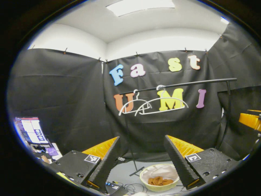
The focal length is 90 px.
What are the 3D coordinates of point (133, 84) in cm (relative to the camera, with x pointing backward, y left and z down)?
(-116.7, -3.8, -20.8)

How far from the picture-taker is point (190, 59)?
33.42 inches

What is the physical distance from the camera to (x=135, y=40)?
154.1 cm

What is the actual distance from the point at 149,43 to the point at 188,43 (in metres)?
0.770

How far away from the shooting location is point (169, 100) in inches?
37.98

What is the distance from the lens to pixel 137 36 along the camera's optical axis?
1.534 m

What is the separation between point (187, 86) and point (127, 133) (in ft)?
3.486

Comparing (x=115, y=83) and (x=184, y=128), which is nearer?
(x=184, y=128)

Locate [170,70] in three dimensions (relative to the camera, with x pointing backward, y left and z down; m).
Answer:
(-0.976, -0.487, -0.398)

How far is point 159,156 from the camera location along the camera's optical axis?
1028 mm

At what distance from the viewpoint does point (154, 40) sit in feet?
4.438

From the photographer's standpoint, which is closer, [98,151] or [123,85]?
[98,151]

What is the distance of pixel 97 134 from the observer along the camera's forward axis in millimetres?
1018

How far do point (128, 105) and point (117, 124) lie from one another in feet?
1.221

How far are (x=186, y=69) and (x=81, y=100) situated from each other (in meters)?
1.361

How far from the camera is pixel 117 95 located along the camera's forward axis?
1.249 meters
